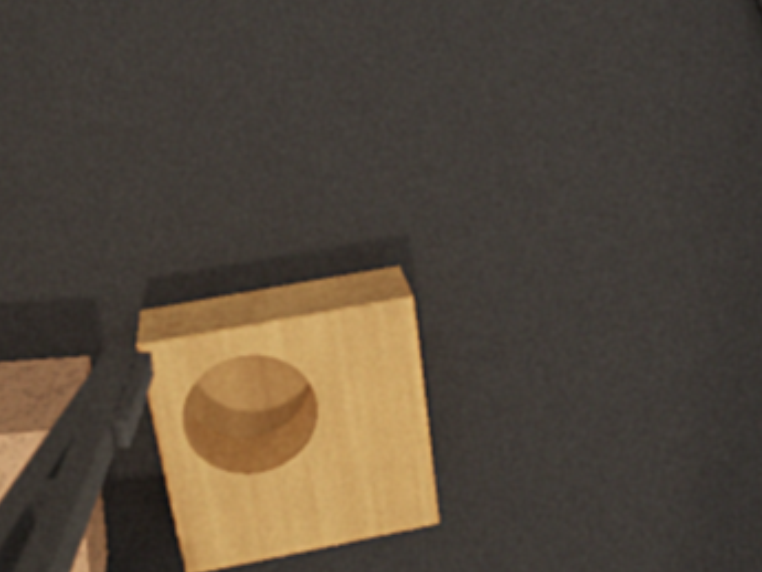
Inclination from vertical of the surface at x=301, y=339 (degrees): 90
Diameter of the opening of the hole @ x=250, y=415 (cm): 3.6
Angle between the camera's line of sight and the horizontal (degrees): 65
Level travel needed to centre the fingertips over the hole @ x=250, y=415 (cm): 8.5
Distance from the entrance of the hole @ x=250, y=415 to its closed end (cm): 1.9
